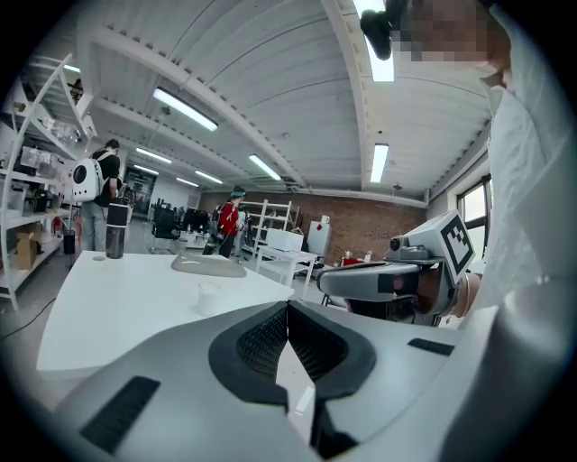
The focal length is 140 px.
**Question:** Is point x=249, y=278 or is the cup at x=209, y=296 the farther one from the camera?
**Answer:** Point x=249, y=278 sits farther back.

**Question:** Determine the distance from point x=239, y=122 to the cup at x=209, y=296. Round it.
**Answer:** 2.8 m or so.

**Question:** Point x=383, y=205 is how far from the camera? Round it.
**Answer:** Its depth is about 3.5 m.

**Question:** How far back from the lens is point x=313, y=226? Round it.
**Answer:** It's about 3.8 m away.

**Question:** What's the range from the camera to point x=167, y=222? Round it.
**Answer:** Approximately 2.5 m.

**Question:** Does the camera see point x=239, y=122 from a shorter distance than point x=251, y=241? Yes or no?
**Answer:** Yes

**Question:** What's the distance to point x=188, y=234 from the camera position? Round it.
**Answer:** Its depth is about 3.3 m.

